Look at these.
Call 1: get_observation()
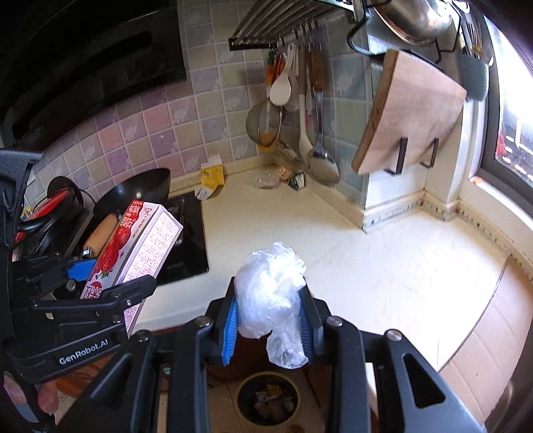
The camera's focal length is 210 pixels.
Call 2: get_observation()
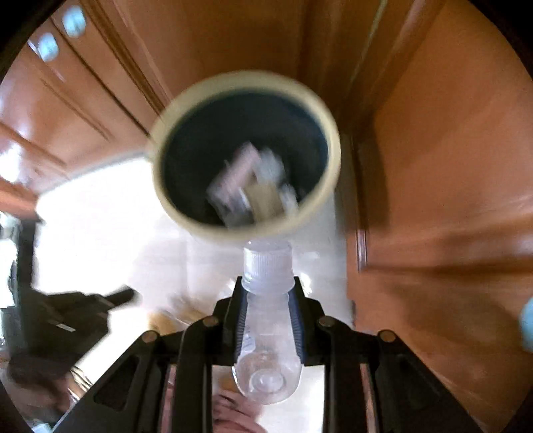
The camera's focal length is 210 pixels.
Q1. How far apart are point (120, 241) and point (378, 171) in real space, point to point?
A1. 47.4 cm

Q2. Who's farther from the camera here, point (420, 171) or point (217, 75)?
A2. point (217, 75)

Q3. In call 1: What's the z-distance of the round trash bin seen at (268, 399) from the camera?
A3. 67.3 cm

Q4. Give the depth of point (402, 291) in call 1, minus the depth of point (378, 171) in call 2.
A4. 7.3 cm

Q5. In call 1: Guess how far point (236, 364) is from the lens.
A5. 59.8 cm

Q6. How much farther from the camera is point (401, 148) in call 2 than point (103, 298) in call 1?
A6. 6.6 cm

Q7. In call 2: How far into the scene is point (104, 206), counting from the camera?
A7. 35.9 cm

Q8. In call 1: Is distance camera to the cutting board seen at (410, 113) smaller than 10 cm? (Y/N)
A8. N

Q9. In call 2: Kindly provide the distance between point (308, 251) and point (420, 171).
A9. 21.8 cm

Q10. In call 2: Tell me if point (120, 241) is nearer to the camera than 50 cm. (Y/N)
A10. Y

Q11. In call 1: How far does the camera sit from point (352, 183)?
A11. 42.7 cm

